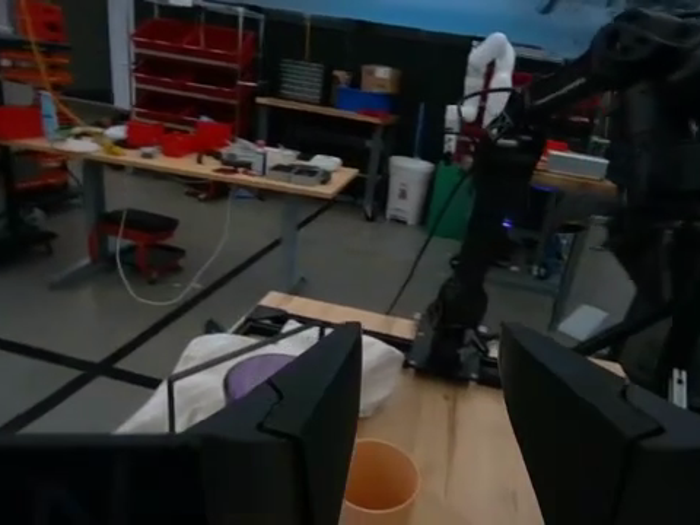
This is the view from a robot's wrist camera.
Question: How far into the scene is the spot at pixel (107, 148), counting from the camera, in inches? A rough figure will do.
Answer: 108 inches

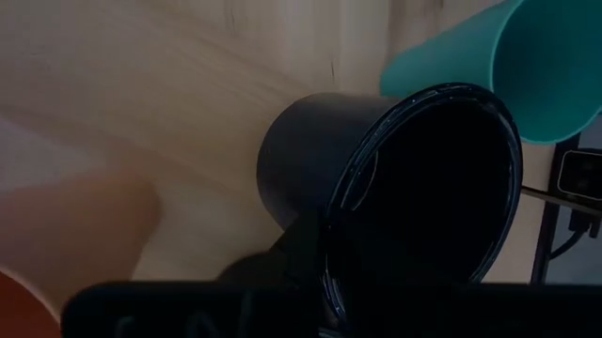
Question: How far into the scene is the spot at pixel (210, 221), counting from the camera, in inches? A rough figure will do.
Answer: 8 inches

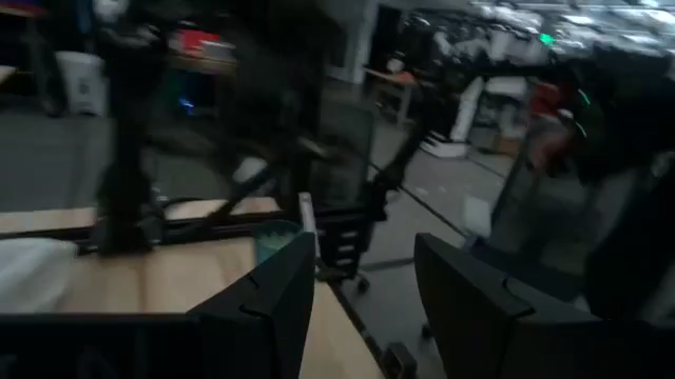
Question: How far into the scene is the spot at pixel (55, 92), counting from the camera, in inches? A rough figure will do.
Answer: 153 inches

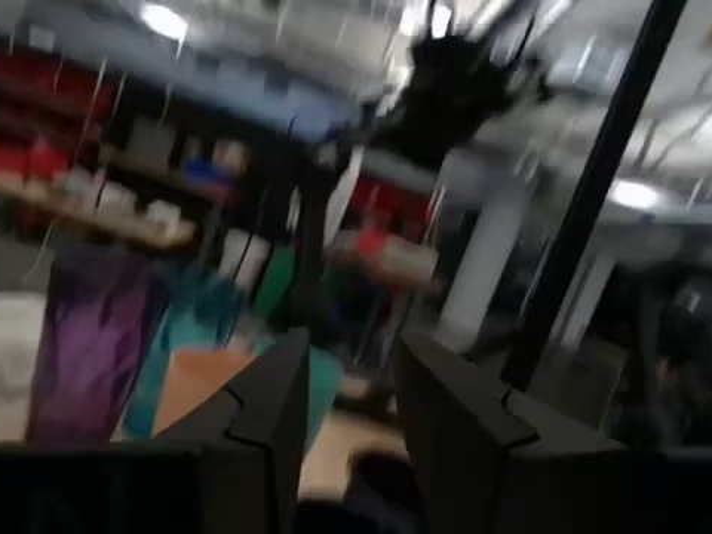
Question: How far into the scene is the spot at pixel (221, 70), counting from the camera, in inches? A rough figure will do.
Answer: 195 inches

